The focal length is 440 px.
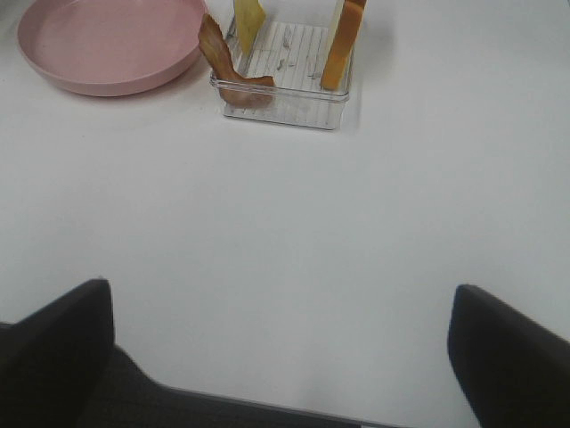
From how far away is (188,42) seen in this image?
50.5 centimetres

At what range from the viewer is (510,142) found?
0.444 meters

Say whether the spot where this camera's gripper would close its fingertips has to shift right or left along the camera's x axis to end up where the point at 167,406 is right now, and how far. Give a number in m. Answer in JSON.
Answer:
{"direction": "left", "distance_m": 0.079}

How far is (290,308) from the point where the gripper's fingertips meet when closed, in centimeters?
22.6

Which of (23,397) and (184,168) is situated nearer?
(23,397)

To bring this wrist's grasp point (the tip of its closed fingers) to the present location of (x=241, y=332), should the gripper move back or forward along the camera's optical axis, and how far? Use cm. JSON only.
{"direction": "forward", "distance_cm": 20.9}

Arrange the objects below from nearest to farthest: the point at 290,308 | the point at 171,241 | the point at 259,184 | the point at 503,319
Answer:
the point at 503,319
the point at 290,308
the point at 171,241
the point at 259,184

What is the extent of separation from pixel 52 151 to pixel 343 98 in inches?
10.89

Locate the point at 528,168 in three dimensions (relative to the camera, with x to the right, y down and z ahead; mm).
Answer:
(229, -28, 425)

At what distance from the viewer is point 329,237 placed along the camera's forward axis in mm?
376

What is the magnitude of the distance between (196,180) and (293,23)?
0.848ft

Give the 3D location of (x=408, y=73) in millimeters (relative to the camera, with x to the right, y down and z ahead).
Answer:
(137, -139, 500)

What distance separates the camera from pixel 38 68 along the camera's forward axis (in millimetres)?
443

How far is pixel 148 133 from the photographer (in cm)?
43.9

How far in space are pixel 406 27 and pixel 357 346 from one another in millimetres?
398

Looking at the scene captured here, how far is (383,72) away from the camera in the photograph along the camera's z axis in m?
0.500

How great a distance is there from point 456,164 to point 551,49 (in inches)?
9.11

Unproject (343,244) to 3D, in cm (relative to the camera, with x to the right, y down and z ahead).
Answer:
(4.8, 3.9, 37.3)

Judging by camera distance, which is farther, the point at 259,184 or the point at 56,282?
the point at 259,184

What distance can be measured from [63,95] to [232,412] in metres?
0.356

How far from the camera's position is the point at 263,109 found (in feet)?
1.429

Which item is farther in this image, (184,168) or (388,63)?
(388,63)

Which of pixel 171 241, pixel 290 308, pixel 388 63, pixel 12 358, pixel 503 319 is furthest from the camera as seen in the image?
pixel 388 63

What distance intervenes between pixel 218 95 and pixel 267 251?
0.164 m

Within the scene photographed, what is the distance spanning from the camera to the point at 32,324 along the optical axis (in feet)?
0.295

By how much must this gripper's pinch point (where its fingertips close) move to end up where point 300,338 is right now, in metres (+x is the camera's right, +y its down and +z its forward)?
(0.011, 0.072, 0.208)

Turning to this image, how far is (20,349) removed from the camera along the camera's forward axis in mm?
80
